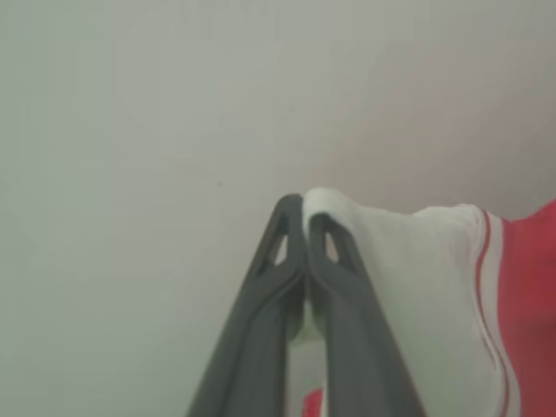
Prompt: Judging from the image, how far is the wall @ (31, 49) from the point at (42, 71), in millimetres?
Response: Close to 15 mm.

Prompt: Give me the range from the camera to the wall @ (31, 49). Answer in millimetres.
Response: The depth is 294 mm.

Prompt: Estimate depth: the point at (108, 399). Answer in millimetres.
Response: 457 mm.

